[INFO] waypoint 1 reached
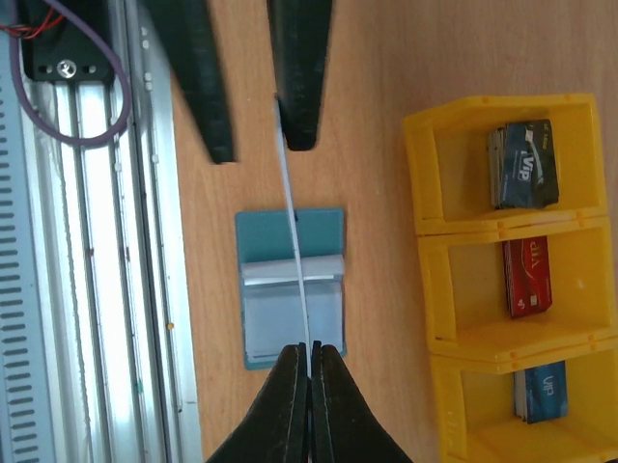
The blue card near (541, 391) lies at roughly 416 millimetres from the camera.
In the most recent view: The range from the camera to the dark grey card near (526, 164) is 394 millimetres.
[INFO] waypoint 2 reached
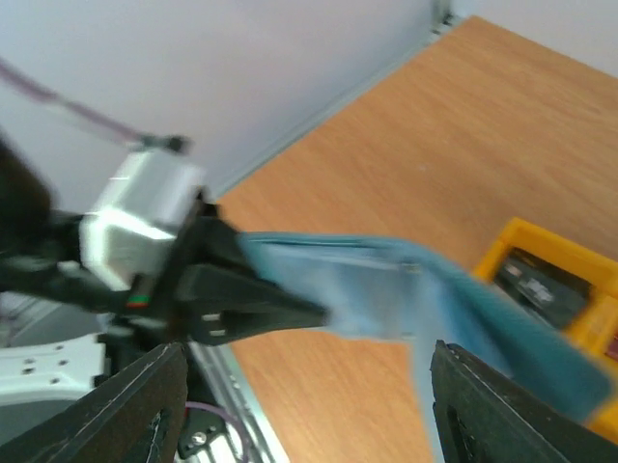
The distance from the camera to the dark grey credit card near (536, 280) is 430 millimetres.
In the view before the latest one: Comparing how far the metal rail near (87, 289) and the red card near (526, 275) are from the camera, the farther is the red card.
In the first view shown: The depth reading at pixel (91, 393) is 346 millimetres.
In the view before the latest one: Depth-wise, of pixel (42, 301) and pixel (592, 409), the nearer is pixel (42, 301).
